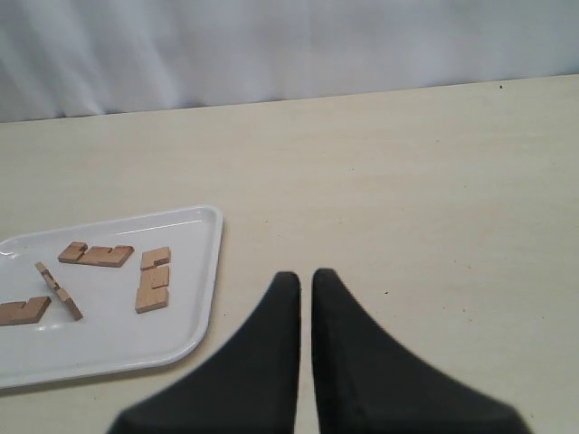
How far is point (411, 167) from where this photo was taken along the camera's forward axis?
0.50 meters

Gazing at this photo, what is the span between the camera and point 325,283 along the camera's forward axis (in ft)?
0.35

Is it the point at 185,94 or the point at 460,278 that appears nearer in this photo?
the point at 460,278

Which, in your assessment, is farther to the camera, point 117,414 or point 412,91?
point 412,91

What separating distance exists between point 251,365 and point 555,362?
11.38 inches

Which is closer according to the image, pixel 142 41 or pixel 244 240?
pixel 244 240

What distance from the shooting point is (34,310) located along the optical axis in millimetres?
399

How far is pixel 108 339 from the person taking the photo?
36.1cm

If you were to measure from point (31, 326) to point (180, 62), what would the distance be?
0.46 meters

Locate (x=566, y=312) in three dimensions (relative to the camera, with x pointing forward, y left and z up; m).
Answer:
(0.315, -0.195, -0.080)

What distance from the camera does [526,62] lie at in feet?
2.03

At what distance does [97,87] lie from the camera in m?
0.76

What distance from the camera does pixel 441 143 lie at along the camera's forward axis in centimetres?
52.7

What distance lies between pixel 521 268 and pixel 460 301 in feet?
0.20

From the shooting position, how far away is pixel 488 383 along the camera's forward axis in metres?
0.28

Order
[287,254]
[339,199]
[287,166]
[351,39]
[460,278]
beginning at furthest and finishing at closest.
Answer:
[351,39] → [287,166] → [339,199] → [287,254] → [460,278]

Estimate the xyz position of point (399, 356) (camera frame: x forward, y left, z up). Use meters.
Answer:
(0.074, -0.018, -0.026)

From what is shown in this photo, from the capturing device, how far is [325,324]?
88mm

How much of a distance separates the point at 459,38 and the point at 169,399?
0.66 metres

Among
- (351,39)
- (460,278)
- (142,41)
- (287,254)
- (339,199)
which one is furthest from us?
(142,41)

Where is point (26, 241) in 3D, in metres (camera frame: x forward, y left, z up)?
(0.490, 0.285, -0.047)

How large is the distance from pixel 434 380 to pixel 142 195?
51.5cm

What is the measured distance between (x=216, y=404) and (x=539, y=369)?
0.29 meters
